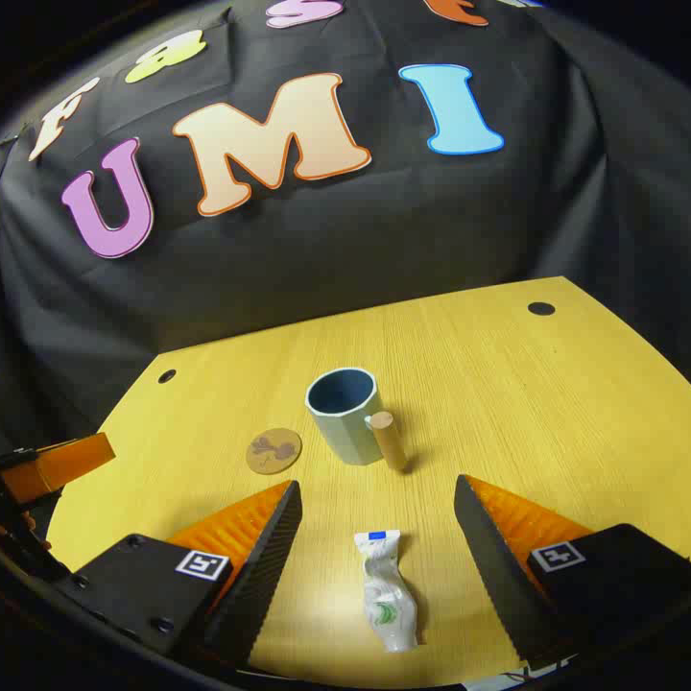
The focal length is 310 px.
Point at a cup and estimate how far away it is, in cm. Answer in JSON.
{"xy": [346, 415], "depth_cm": 30.1}
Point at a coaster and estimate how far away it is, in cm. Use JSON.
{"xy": [274, 450], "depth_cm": 39.6}
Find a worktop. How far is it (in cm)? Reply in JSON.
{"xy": [584, 403], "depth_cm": 33.7}
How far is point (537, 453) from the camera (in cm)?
30.1
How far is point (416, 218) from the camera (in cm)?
57.4
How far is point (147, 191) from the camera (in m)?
0.433
